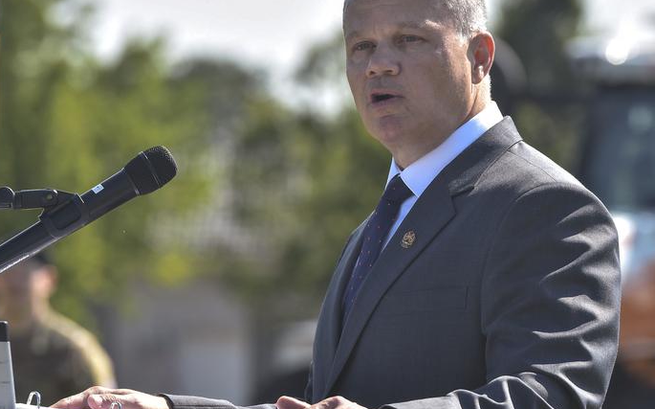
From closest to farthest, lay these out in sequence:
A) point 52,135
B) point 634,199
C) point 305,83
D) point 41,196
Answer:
point 41,196 < point 634,199 < point 52,135 < point 305,83

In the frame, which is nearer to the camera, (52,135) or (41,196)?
(41,196)

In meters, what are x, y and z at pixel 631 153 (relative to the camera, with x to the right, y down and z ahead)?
(1.73, -0.29, 17.04)

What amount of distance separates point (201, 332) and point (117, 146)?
73.1 ft

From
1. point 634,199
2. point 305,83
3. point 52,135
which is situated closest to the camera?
point 634,199

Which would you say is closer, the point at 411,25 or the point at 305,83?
the point at 411,25

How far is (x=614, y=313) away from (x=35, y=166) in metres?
27.4

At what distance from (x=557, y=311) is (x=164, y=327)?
52533 millimetres

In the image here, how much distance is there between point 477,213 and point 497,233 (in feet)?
0.55

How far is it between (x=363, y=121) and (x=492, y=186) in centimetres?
47

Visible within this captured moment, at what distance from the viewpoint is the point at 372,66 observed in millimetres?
5657

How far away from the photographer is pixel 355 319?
5530mm

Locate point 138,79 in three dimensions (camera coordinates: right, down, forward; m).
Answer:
(-2.38, -1.58, 37.74)

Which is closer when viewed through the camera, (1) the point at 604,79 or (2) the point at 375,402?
(2) the point at 375,402

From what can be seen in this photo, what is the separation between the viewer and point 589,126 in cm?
1726

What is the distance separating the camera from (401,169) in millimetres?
5953

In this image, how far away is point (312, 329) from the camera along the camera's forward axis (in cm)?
4250

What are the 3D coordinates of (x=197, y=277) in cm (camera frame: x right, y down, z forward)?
(-240, 134, 5523)

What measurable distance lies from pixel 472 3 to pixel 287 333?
46126 mm

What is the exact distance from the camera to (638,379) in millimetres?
15525

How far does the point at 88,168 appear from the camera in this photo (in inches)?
1323

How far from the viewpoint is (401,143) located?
5.77 metres

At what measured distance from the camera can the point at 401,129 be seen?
5.71 m
